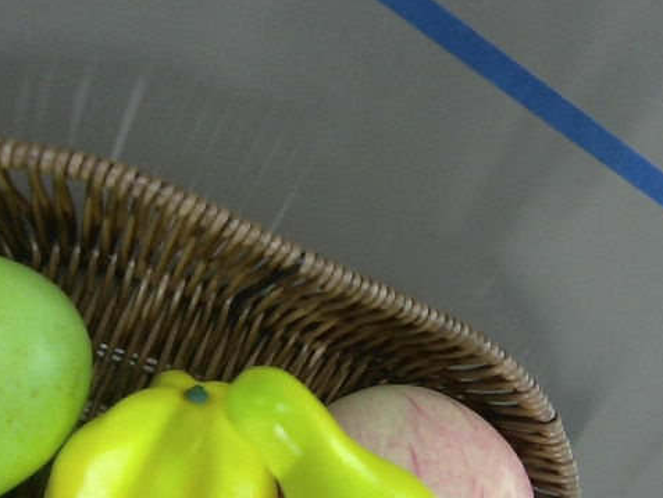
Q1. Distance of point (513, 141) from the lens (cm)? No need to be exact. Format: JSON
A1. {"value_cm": 23}

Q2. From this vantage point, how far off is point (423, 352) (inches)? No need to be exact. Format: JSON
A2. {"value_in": 8}

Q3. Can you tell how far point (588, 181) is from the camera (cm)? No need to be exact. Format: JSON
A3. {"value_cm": 24}

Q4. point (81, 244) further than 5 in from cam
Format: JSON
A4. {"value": true}

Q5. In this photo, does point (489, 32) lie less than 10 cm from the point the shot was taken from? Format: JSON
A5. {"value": false}

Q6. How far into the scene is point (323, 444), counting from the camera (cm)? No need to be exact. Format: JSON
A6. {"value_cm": 14}

